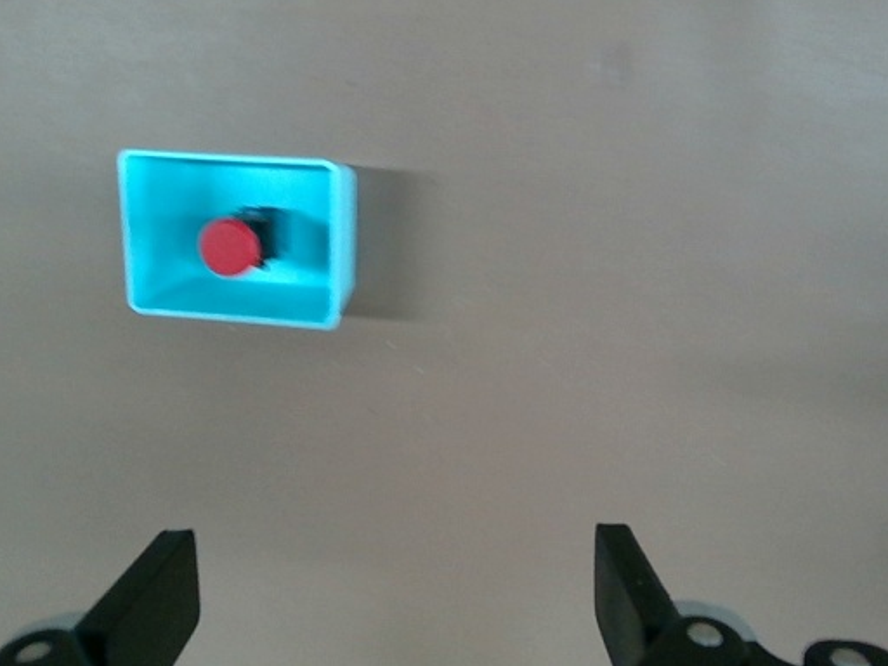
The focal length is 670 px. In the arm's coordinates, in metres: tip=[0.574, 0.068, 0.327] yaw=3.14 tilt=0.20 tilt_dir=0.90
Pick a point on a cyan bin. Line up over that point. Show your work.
Cyan bin: at (156, 238)
Spot straight below the gripper: (487, 260)
Gap right in the picture ≈ -0.226 m
Gap up in the picture ≈ 0.025 m
Picture right, in the arm's axes = (cos(yaw), sin(yaw)) = (cos(3.14), sin(3.14)) = (-1.000, 0.002)
Picture up, in the arm's axes = (-sin(yaw), cos(yaw)) = (-0.002, -1.000)
Move = gap right * picture right + gap up * picture up = -0.226 * (-1.000, 0.002) + 0.025 * (-0.002, -1.000) = (0.226, -0.025) m
Goal = tip + move = (0.574, 0.068) + (0.226, -0.025) = (0.800, 0.043) m
Length of the move = sqrt(0.226^2 + (-0.025)^2) = 0.227 m
Already lined up (within 0.02 m)? 0.227 >= 0.02, so no
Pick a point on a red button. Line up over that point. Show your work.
Red button: at (229, 248)
Spot straight below the gripper: (487, 260)
Gap right in the picture ≈ -0.157 m
Gap up in the picture ≈ 0.024 m
Picture right, in the arm's axes = (cos(yaw), sin(yaw)) = (cos(3.14), sin(3.14)) = (-1.000, 0.002)
Picture up, in the arm's axes = (-sin(yaw), cos(yaw)) = (-0.002, -1.000)
Move = gap right * picture right + gap up * picture up = -0.157 * (-1.000, 0.002) + 0.024 * (-0.002, -1.000) = (0.157, -0.024) m
Goal = tip + move = (0.574, 0.068) + (0.157, -0.024) = (0.731, 0.044) m
Length of the move = sqrt(0.157^2 + (-0.024)^2) = 0.159 m
Already lined up (within 0.02 m)? 0.159 >= 0.02, so no
